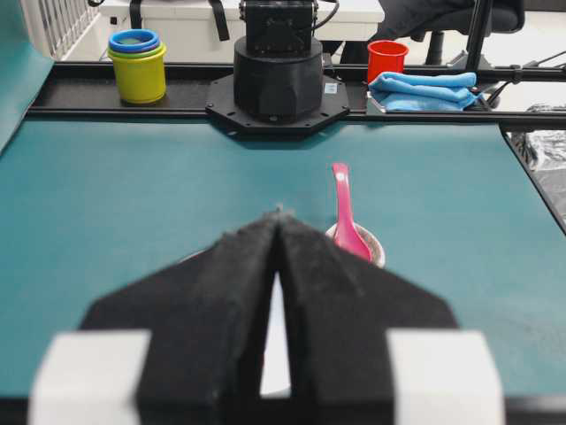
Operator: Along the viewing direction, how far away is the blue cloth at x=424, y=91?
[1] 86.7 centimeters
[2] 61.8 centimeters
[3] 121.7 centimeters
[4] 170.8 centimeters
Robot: 1
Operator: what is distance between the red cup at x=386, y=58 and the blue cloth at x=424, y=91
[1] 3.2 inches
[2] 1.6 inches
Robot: 1
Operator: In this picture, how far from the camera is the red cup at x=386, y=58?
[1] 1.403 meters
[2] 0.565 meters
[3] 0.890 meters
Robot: 3
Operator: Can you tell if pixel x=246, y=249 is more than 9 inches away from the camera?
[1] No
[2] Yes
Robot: 1
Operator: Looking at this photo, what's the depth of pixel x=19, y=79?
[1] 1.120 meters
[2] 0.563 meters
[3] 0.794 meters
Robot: 3
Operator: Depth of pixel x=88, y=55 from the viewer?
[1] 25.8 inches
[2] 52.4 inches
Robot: 2
